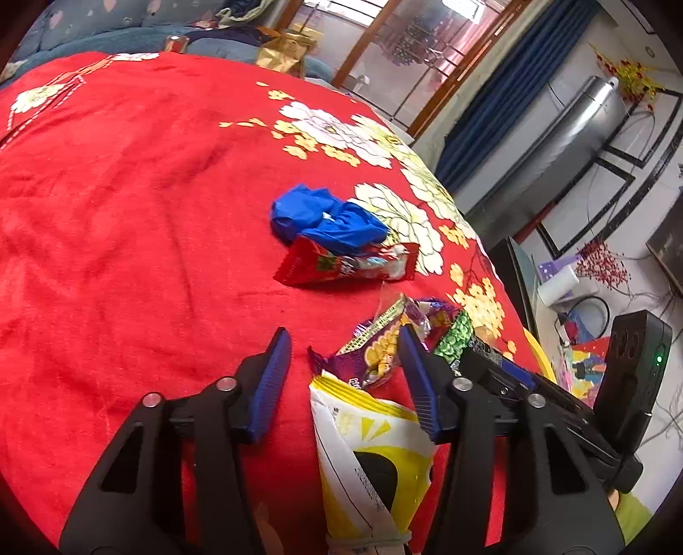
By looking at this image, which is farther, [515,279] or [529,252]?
[529,252]

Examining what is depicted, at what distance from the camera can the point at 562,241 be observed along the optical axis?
121.6 centimetres

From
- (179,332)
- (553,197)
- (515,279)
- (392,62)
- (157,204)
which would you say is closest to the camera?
(179,332)

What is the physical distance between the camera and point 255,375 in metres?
0.083

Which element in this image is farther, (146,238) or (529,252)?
(529,252)

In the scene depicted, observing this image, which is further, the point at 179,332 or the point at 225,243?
the point at 225,243

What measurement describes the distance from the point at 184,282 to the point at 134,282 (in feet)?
0.084

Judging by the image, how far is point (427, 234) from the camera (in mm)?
256

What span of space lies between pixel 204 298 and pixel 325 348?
6.5 centimetres

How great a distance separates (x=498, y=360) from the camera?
15.5cm

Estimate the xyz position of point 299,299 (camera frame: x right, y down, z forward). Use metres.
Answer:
(-0.022, 0.015, 0.139)

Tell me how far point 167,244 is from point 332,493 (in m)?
0.133

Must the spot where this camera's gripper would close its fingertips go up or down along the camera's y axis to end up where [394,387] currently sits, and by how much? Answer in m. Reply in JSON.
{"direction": "down", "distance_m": 0.028}

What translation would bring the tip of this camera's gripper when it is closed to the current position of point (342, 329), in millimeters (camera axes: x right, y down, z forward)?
(1, -3, 11)

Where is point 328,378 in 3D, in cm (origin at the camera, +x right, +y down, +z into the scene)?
(-0.5, 4.2, 9.7)

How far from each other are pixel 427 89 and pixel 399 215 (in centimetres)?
216.2

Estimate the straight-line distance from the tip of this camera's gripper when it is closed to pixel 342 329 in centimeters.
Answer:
1.2

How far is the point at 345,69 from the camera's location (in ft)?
5.783

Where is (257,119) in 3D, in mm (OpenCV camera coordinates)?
(-85, -156, 227)

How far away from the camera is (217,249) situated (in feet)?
0.426

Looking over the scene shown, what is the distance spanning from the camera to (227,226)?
0.141 metres

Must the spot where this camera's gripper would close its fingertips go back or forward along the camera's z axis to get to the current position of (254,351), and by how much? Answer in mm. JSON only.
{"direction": "back", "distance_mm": 20}

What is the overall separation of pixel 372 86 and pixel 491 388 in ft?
7.924

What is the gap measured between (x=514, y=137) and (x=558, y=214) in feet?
2.199

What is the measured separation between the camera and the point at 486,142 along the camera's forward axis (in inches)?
60.72

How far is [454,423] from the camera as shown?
6.1cm

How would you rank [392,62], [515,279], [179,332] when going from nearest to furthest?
[179,332] → [515,279] → [392,62]
